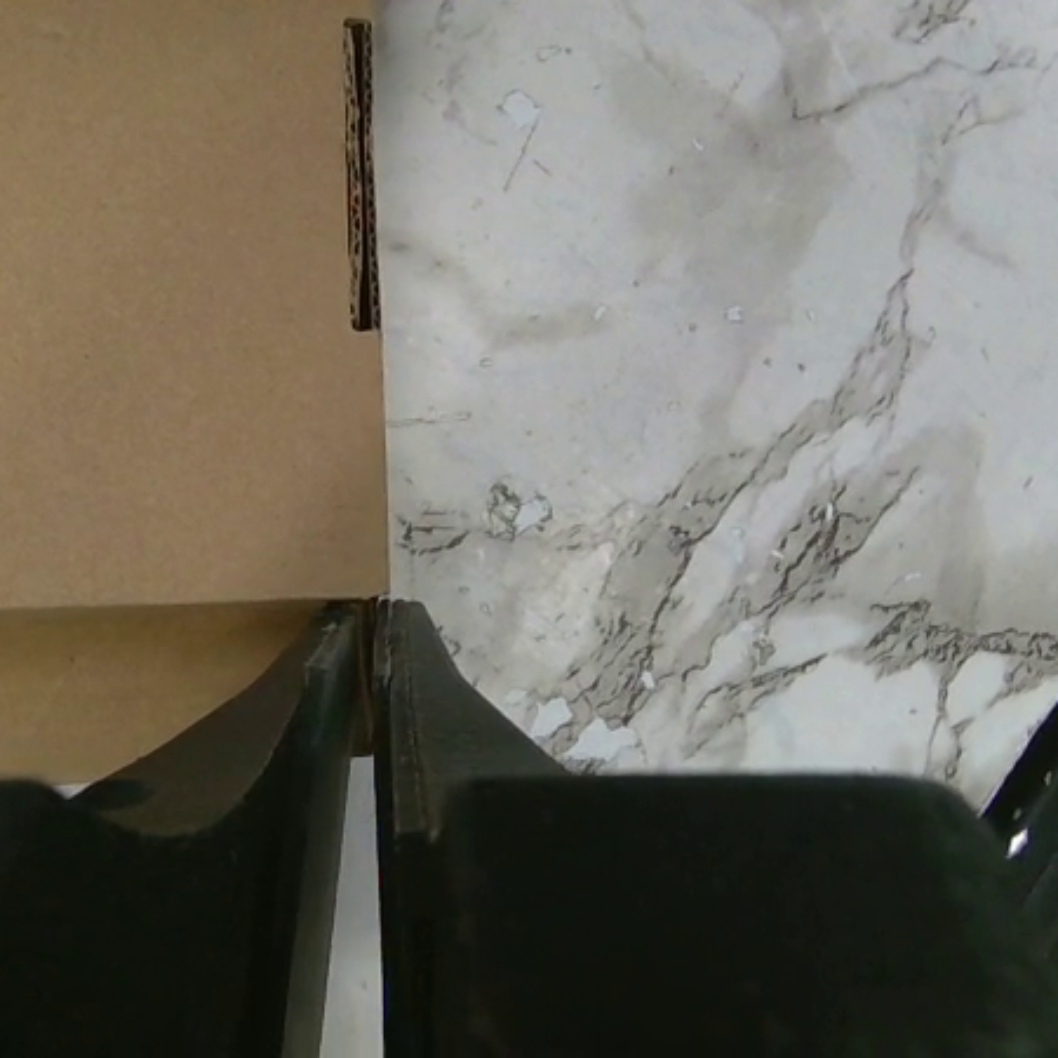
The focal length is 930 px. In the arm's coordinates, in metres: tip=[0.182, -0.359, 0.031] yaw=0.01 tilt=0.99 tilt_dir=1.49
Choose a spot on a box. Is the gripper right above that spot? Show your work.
Box: at (17, 433)
Where the gripper would land: (366, 620)
Offset right in the image ≈ -0.051 m
Offset up in the image ≈ 0.027 m
Image right, in the arm's axes = (cos(yaw), sin(yaw)) = (cos(0.01), sin(0.01)) = (1.000, 0.010)
Image up, in the arm's axes = (-sin(yaw), cos(yaw)) = (-0.010, 1.000)
Move = offset right × image right + offset up × image up = -0.051 × (1.000, 0.010) + 0.027 × (-0.010, 1.000) = (-0.051, 0.026) m
New position = tip + move = (0.182, -0.359) + (-0.051, 0.026) = (0.131, -0.333) m
Length of the move = √((-0.051)² + 0.026²) = 0.057 m
Lined up (within 0.02 m)? 0.057 ≥ 0.02, so no
